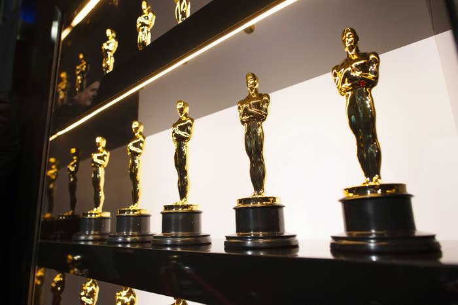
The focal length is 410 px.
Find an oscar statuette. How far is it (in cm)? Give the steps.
Location: (373, 196)
Opposite edges: (348, 27), (385, 251)
Apparent size = √((385 - 348)² + (251 - 27)²) = 227 px
True size ≈ 32.2 cm
Depth = focal length · true size / apparent size = 410 · 32.2 / 227 = 58.2 cm
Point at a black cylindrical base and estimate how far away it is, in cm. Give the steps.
Location: (381, 226)
Opposite edges: (343, 221), (434, 234)
Apparent size = √((434 - 343)² + (234 - 221)²) = 92 px
True size ≈ 12.5 cm
Depth = focal length · true size / apparent size = 410 · 12.5 / 92 = 55.7 cm
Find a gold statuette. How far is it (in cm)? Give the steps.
Location: (362, 114)
Opposite edges: (349, 27), (375, 195)
Apparent size = √((375 - 349)² + (195 - 27)²) = 170 px
True size ≈ 26.2 cm
Depth = focal length · true size / apparent size = 410 · 26.2 / 170 = 63.2 cm
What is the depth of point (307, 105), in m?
0.93
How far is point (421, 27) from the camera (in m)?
0.73
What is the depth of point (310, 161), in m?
0.91
